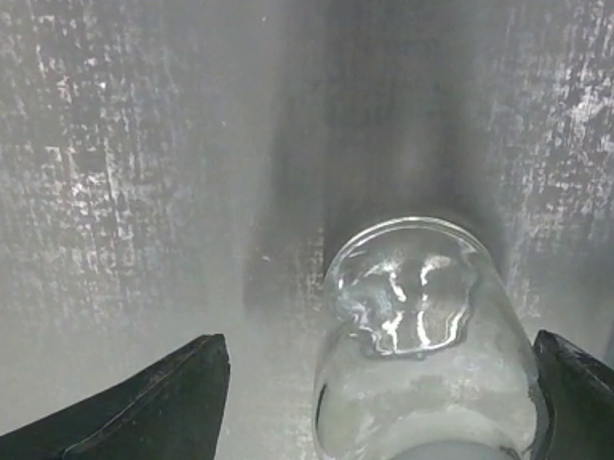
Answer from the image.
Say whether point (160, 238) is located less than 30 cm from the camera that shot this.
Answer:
yes
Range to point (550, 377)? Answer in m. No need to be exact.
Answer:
0.12 m
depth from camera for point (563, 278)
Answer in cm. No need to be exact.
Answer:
15 cm
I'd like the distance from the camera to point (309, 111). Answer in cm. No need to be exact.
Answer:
14 cm
